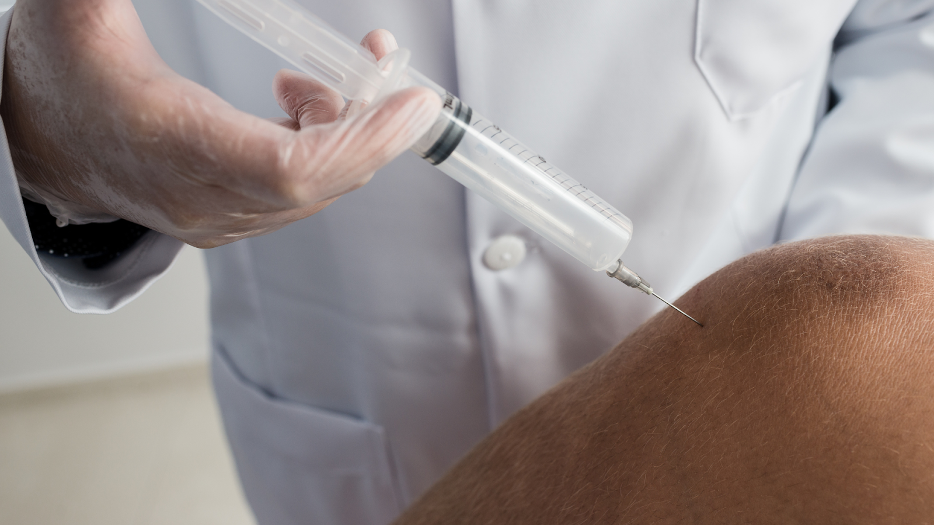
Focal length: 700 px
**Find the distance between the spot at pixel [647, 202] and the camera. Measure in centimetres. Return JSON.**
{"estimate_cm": 26.2}

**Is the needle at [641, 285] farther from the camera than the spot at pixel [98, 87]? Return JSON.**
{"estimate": true}

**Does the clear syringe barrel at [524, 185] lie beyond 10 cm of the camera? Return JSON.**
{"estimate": true}

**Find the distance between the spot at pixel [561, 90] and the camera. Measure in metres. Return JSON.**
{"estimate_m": 0.243}

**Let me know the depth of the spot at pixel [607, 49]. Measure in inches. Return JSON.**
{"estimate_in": 9.4}

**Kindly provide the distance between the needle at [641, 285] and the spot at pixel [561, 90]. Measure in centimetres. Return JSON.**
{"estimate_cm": 7.3}

